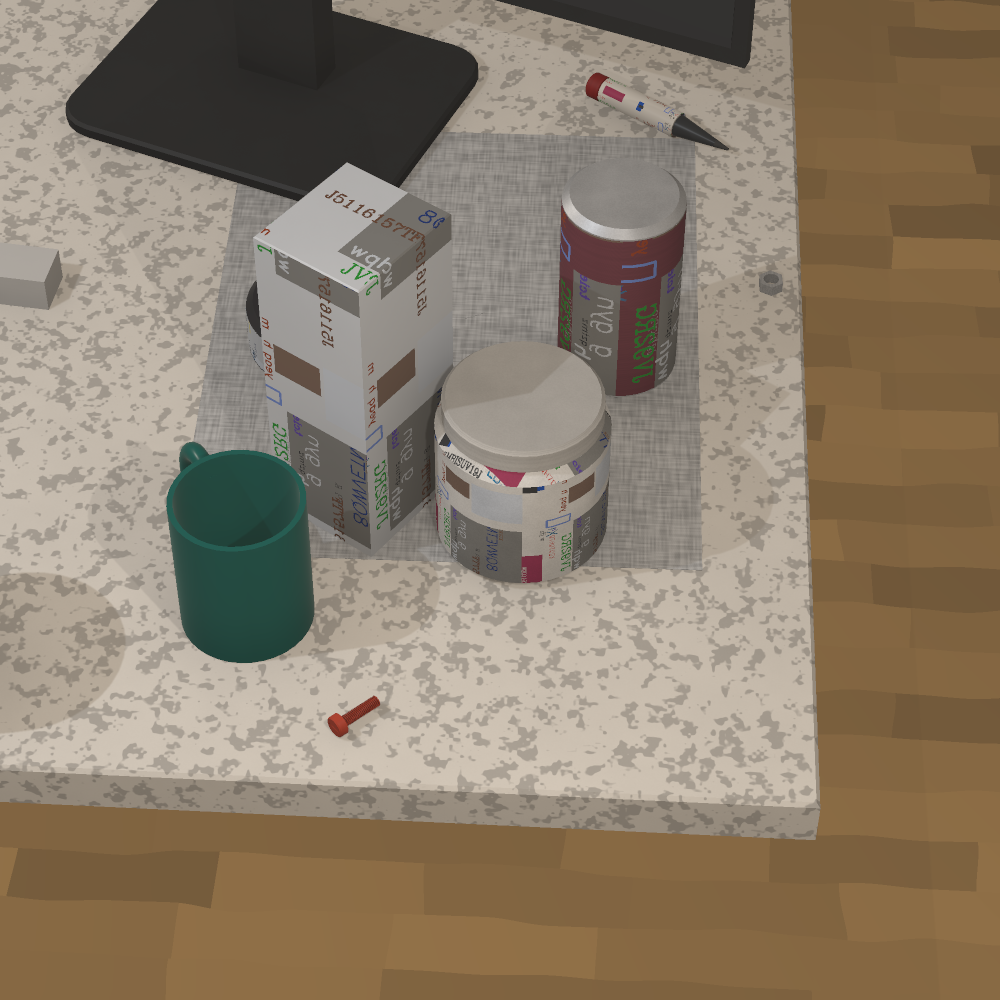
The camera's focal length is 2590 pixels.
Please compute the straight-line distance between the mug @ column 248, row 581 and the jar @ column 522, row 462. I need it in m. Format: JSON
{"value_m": 0.15}

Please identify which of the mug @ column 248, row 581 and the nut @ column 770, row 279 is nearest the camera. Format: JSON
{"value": "mug"}

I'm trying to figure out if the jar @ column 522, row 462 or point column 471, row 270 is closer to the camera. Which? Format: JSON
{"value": "jar @ column 522, row 462"}

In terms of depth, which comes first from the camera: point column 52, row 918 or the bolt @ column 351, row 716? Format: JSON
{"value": "bolt @ column 351, row 716"}

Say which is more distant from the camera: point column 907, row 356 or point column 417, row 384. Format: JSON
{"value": "point column 907, row 356"}

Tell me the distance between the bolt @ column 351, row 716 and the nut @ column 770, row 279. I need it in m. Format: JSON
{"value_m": 0.40}

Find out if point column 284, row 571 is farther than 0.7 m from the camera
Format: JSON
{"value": true}

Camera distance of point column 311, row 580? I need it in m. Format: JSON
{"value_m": 1.30}

